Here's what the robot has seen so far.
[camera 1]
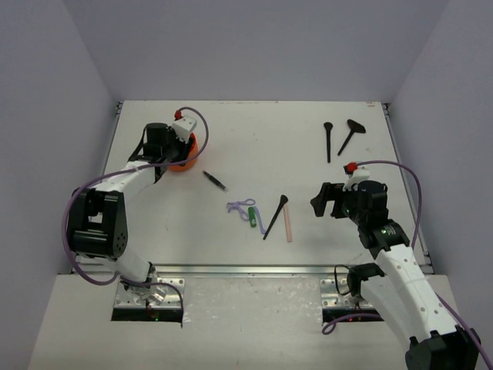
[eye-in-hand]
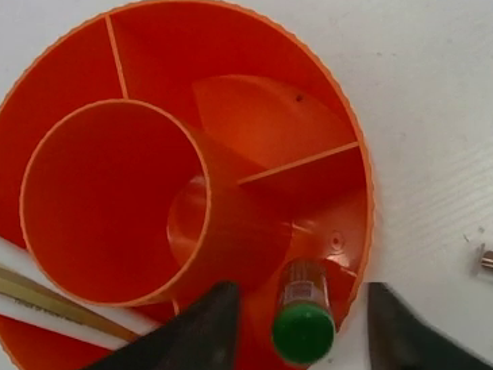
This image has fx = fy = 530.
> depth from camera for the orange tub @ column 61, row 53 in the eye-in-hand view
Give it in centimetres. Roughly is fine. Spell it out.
Twenty centimetres.
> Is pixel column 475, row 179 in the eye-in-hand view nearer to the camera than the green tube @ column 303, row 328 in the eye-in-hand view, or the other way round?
The green tube @ column 303, row 328 in the eye-in-hand view.
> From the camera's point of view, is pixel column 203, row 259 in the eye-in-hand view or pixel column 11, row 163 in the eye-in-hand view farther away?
Pixel column 11, row 163 in the eye-in-hand view.
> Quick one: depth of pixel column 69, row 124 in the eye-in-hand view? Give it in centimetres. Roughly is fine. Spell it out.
Seventeen centimetres.
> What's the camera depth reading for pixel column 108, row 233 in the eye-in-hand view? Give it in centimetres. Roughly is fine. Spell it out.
Twenty centimetres.
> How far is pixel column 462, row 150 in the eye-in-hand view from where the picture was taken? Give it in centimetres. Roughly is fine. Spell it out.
Twenty-four centimetres.
